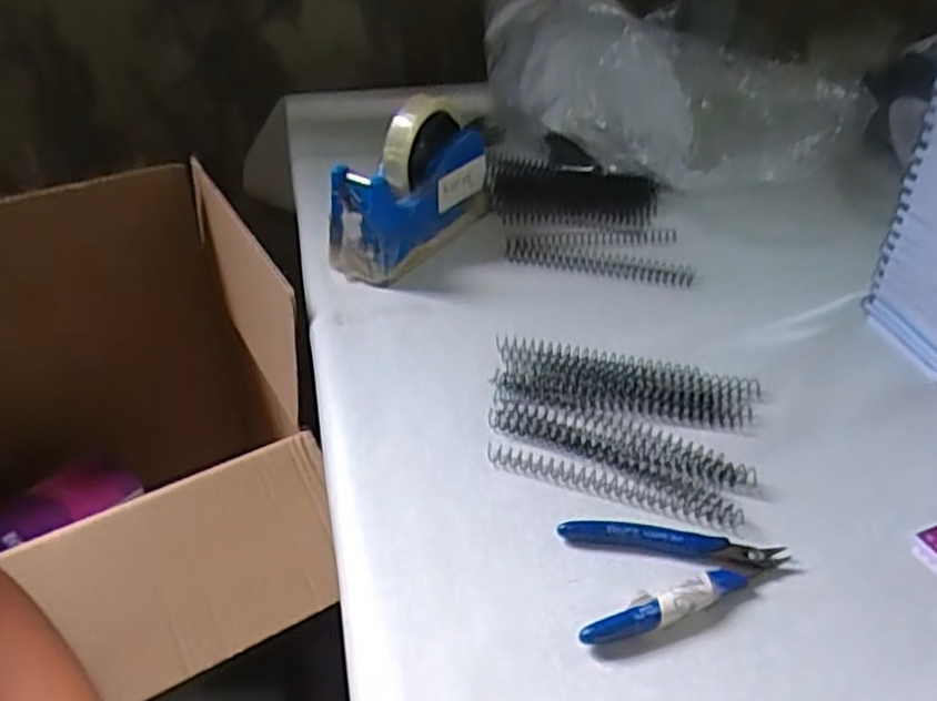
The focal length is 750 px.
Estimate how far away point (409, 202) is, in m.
0.594
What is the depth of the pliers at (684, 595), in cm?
39.2
